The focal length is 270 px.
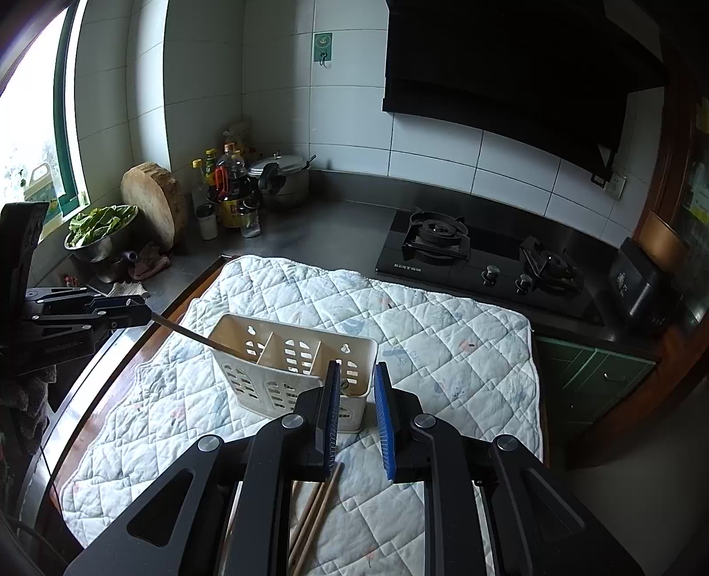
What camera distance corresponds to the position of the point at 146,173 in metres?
0.548

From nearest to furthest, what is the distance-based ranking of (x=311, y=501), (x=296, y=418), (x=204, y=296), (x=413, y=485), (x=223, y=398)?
(x=296, y=418)
(x=311, y=501)
(x=413, y=485)
(x=223, y=398)
(x=204, y=296)

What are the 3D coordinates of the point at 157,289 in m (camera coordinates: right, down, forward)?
(-0.531, -0.034, 0.601)

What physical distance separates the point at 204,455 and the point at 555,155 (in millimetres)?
1109

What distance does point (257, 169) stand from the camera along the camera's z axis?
0.824 metres

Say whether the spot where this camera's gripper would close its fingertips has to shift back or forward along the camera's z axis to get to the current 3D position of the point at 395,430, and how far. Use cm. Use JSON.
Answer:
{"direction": "back", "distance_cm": 5.2}

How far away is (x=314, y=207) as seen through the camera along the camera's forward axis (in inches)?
39.33

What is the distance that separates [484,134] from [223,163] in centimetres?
89.6

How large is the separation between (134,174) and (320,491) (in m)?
0.925

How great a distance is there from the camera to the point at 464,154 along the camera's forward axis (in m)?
0.839

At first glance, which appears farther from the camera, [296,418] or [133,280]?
[133,280]

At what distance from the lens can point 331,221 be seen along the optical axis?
0.910 m

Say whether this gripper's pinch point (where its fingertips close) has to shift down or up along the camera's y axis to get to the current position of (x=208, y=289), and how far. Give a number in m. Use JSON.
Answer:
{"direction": "up", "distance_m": 0.066}

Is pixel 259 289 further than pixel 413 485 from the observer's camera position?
Yes

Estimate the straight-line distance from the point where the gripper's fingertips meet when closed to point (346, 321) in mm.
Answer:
393

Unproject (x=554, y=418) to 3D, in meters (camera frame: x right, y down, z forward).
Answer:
(0.791, 0.456, 0.784)

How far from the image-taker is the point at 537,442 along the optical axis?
0.328m

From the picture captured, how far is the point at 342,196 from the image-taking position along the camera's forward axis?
105.2 cm

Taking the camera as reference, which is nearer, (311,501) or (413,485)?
(311,501)

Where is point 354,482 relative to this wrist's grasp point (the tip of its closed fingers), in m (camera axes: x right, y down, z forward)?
(0.000, 0.200, 0.174)

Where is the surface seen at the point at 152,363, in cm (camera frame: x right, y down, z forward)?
(-38.2, 11.7, 40.7)

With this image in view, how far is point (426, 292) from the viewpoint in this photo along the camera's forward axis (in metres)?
0.603

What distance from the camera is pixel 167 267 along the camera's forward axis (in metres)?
0.674

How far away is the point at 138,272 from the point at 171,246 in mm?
133

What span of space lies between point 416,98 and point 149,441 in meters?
1.116

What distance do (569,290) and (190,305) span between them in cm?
107.4

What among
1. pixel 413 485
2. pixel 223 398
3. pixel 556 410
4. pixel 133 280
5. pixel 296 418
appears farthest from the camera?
pixel 556 410
